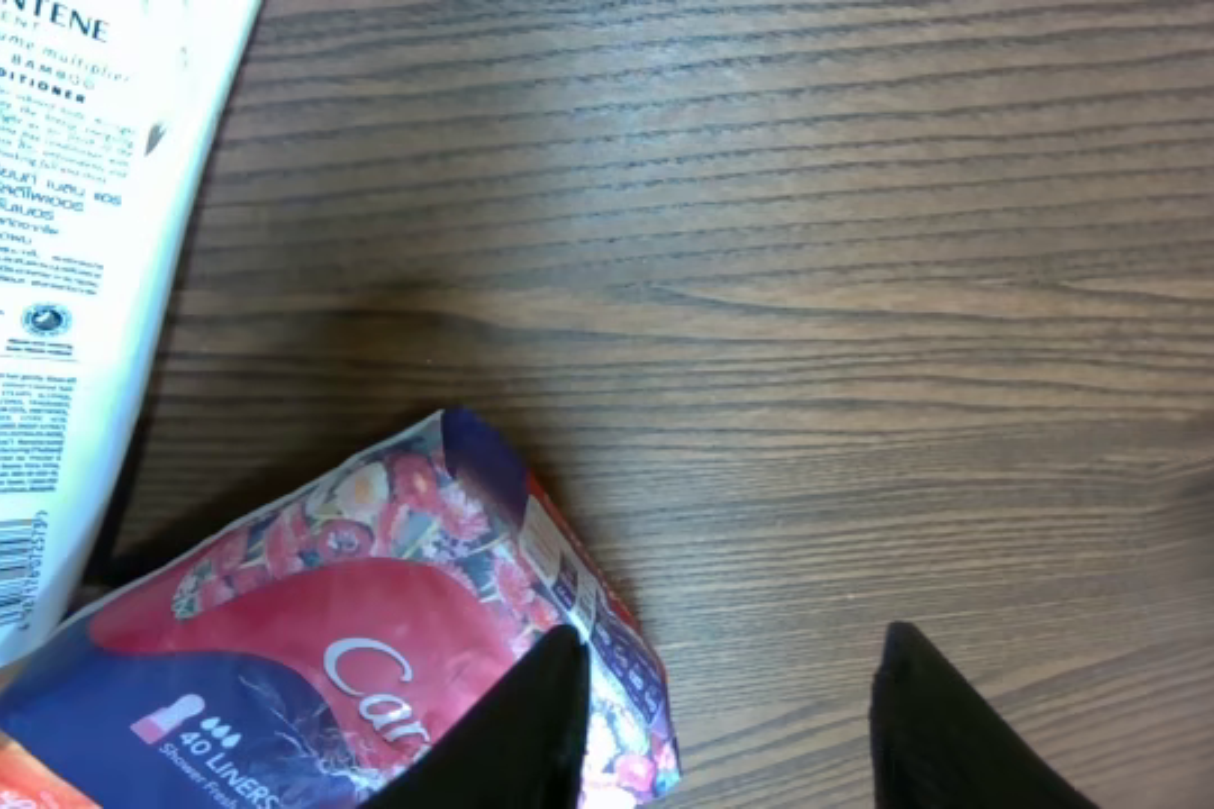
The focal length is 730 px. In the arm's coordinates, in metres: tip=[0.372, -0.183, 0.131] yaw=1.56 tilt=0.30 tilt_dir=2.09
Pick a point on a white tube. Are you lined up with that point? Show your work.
White tube: pixel (113, 66)
Where the gripper would land: (598, 383)
Offset right in the picture ≈ -0.099 m
Offset up in the picture ≈ 0.081 m
Picture right, in the arm's axes = (cos(yaw), sin(yaw)) = (cos(1.56), sin(1.56)) = (0.011, 1.000)
Picture up, in the arm's axes = (-sin(yaw), cos(yaw)) = (-1.000, 0.011)
Move = offset right × picture right + offset up × picture up = -0.099 × (0.011, 1.000) + 0.081 × (-1.000, 0.011) = (-0.082, -0.098) m
Goal = tip + move = (0.372, -0.183) + (-0.082, -0.098) = (0.290, -0.281) m
Distance to move = √((-0.082)² + (-0.098)²) = 0.128 m
Lined up (within 0.02 m)? 0.128 ≥ 0.02, so no
